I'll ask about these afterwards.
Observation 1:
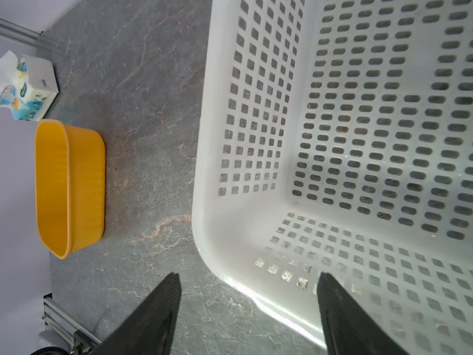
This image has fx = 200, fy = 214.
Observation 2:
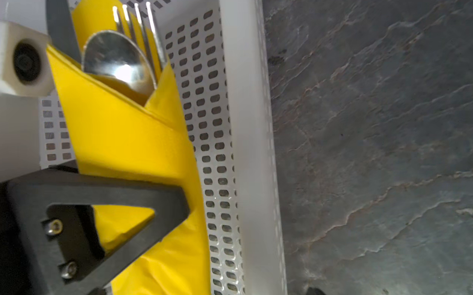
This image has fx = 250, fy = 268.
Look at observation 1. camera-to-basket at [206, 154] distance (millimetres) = 143
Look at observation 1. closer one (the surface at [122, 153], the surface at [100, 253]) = surface at [122, 153]
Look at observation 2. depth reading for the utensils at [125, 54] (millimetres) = 110
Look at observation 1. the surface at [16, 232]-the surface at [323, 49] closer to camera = surface at [323, 49]
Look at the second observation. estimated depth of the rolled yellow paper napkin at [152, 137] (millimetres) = 110
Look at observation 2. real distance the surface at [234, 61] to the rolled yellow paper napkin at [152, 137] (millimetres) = 47
